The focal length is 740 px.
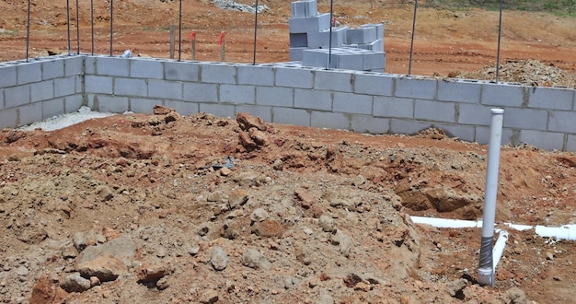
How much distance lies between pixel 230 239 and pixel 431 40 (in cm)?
1843

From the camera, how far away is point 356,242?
20.5 feet

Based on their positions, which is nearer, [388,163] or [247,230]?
[247,230]

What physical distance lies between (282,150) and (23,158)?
3.02m

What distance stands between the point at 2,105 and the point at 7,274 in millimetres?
5612

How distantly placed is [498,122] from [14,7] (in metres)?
21.0

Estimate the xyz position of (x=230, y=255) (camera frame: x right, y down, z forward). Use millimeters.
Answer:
(-428, 770, 5512)

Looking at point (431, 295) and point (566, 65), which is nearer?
point (431, 295)

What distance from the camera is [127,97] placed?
1201cm

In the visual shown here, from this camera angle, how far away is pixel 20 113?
10820 millimetres

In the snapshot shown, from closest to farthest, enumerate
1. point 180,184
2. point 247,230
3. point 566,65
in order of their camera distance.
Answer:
point 247,230 < point 180,184 < point 566,65

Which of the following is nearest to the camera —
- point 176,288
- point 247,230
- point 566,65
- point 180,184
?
point 176,288

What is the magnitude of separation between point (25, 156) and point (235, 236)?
12.7 feet

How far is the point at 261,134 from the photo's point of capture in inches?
364

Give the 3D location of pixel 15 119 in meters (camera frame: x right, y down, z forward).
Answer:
(-3.95, -0.47, 10.74)

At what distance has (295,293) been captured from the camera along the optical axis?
512 centimetres

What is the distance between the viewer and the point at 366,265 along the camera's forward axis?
232 inches

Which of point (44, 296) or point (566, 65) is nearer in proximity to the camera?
point (44, 296)

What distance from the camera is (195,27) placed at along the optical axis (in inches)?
950

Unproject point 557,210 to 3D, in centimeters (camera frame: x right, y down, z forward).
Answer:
(294, 64, 811)

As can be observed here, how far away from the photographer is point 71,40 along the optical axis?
1983 cm

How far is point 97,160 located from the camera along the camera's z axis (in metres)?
8.35

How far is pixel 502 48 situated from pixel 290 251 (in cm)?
1837
